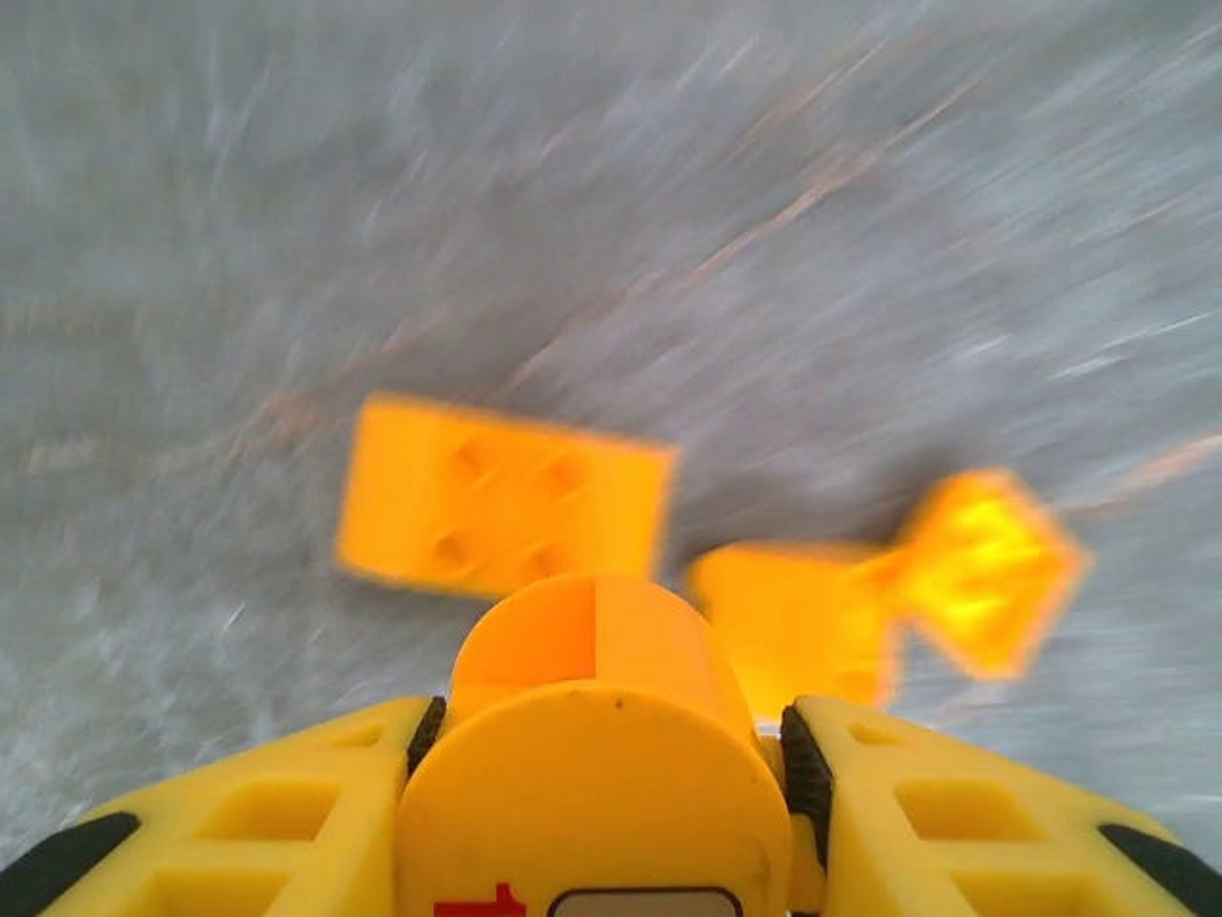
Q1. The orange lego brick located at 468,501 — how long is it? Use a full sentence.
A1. Based on the photo, the length of the orange lego brick located at 468,501 is estimated at 60 mm.

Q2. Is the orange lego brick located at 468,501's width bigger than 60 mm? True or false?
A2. False

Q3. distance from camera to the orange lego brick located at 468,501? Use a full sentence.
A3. In camera coordinates, the orange lego brick located at 468,501 has a depth of 135 mm.

